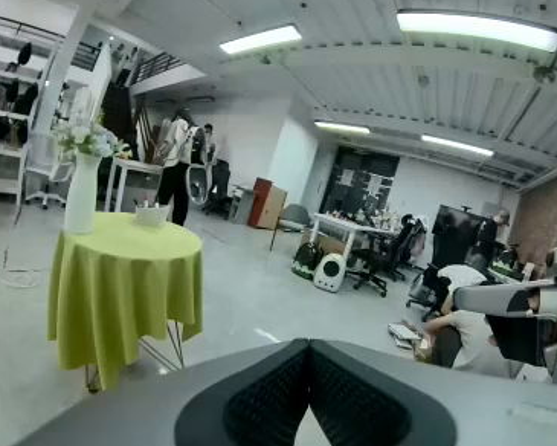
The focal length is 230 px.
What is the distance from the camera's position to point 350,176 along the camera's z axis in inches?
201.40

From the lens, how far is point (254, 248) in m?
3.24

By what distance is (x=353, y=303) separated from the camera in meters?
2.26

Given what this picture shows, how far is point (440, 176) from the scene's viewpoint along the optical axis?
431.5cm

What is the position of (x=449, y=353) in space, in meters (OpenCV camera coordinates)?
(1.023, 0.796, 1.053)

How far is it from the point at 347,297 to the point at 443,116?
325.0 cm

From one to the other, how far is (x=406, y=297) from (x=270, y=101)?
446.6 centimetres

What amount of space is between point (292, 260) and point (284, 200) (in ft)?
6.72

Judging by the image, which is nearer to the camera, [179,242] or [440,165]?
[179,242]

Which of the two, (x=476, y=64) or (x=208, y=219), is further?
(x=208, y=219)

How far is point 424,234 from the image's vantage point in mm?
3329

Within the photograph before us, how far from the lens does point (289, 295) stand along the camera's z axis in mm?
2098

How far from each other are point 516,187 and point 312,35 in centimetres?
495.2

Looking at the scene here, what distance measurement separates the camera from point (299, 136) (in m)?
4.87

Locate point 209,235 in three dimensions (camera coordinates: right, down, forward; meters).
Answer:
(-0.977, 0.179, 3.249)

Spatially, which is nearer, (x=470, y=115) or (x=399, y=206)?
(x=470, y=115)

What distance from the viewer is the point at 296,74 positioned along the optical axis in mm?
3487

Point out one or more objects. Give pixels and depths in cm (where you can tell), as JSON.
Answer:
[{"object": "small white cup-like holder", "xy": [147, 216], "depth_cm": 87.8}, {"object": "tall white vase", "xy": [83, 196]}]
